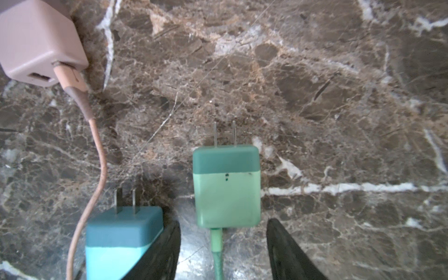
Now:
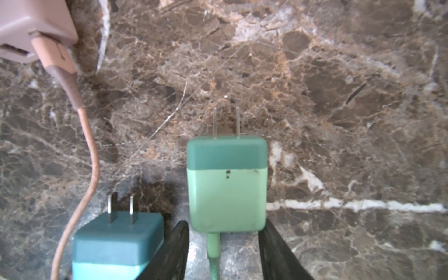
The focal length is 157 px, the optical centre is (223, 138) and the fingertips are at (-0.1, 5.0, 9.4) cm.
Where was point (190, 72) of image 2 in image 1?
[180, 83]
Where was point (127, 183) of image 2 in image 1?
[130, 181]
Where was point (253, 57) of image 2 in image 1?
[231, 67]
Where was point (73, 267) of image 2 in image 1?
[86, 251]
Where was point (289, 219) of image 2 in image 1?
[274, 205]
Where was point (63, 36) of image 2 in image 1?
[77, 63]
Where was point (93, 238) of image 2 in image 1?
[102, 225]
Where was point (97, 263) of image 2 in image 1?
[106, 246]
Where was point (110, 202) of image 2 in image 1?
[116, 197]
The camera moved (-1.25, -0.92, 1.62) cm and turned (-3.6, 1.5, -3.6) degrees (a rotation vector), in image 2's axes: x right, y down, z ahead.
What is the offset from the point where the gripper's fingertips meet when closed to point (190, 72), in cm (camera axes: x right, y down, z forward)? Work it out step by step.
Match in image 1: (180, 83)
Lens distortion: small
Corrected for the turn = (180, 83) rotated by (3.6, -1.5, 3.6) degrees = (178, 68)
Parallax in x = 178 − 190 = -12 px
Pixels from centre = 178 − 223 = -45 px
Depth = (focal length × move right − pixels from centre × move ahead) ÷ parallax = (157 × (-1.25) − (-45) × 1.62) ÷ (-12) = (-196.25 − (-72.9)) ÷ (-12) = -123.35 ÷ (-12) = 10.3 cm
Right of the camera ≈ -2.1 cm
Down from the camera ≈ -4.0 cm
Offset = (right, down, depth) − fingertips = (-2.1, -4.0, 10.3) − (-0.1, 5.0, 9.4) = (-2.0, -9.0, 0.9) cm
Between the fingers? no
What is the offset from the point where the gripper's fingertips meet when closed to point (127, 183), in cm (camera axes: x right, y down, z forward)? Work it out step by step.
Match in image 1: (130, 181)
Lens distortion: small
Corrected for the turn = (130, 181) rotated by (3.6, -1.5, 3.6) degrees = (123, 165)
Parallax in y = 165 − 183 = -18 px
Pixels from centre = 165 − 138 = 27 px
Depth = (focal length × move down − pixels from centre × move ahead) ÷ parallax = (157 × (-0.92) − 27 × 1.62) ÷ (-18) = (-144.44 − 43.74) ÷ (-18) = -188.18 ÷ (-18) = 10.5 cm
Right of the camera ≈ -6.5 cm
Down from the camera ≈ 2.8 cm
Offset = (right, down, depth) − fingertips = (-6.5, 2.8, 10.5) − (-0.1, 5.0, 9.4) = (-6.4, -2.2, 1.1) cm
Between the fingers? no
